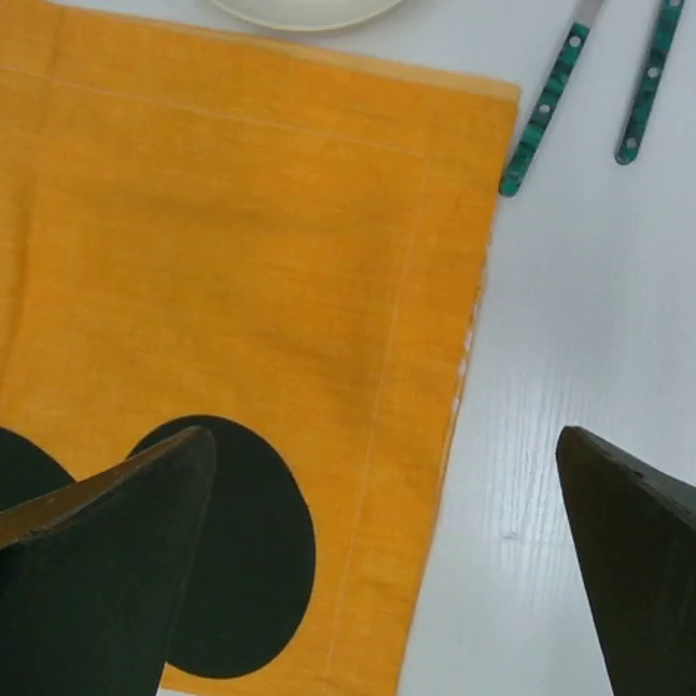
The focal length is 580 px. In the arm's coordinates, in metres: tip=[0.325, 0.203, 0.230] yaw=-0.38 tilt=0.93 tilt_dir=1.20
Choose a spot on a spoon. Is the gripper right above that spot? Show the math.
Spoon: pixel (648, 81)
Spot straight below the gripper: (390, 409)
Offset right in the image ≈ 0.158 m
Offset up in the image ≈ 0.203 m
Image right, in the arm's axes = (cos(yaw), sin(yaw)) = (cos(-0.38), sin(-0.38)) = (0.929, -0.371)
Image up, in the arm's axes = (-sin(yaw), cos(yaw)) = (0.371, 0.929)
Move = offset right * image right + offset up * image up = 0.158 * (0.929, -0.371) + 0.203 * (0.371, 0.929) = (0.222, 0.130) m
Target = tip + move = (0.325, 0.203) + (0.222, 0.130) = (0.547, 0.333) m
Length of the move = sqrt(0.222^2 + 0.130^2) = 0.257 m
Lined up (within 0.02 m)? 0.257 >= 0.02, so no
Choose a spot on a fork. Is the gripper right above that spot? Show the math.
Fork: pixel (544, 111)
Spot straight below the gripper: (390, 409)
Offset right in the image ≈ 0.096 m
Offset up in the image ≈ 0.187 m
Image right, in the arm's axes = (cos(yaw), sin(yaw)) = (cos(-0.38), sin(-0.38)) = (0.929, -0.371)
Image up, in the arm's axes = (-sin(yaw), cos(yaw)) = (0.371, 0.929)
Move = offset right * image right + offset up * image up = 0.096 * (0.929, -0.371) + 0.187 * (0.371, 0.929) = (0.159, 0.138) m
Target = tip + move = (0.325, 0.203) + (0.159, 0.138) = (0.484, 0.341) m
Length of the move = sqrt(0.159^2 + 0.138^2) = 0.211 m
Lined up (within 0.02 m)? 0.211 >= 0.02, so no
